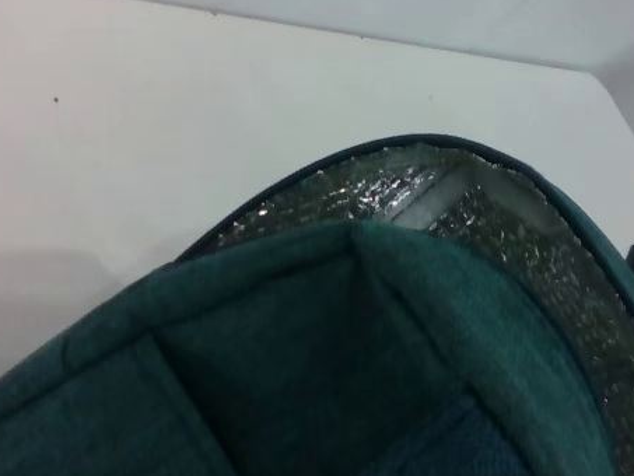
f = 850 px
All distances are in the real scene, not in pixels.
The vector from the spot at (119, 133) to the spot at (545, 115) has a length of 435 mm.
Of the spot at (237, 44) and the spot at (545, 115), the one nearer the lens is the spot at (237, 44).
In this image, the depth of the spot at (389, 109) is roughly 573 mm.
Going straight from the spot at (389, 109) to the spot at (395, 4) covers 69 mm.
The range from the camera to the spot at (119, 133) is 406 mm.
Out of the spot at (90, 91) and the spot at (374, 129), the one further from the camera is the spot at (374, 129).
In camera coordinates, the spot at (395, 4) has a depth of 573 mm.
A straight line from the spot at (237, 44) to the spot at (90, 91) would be 118 mm long.
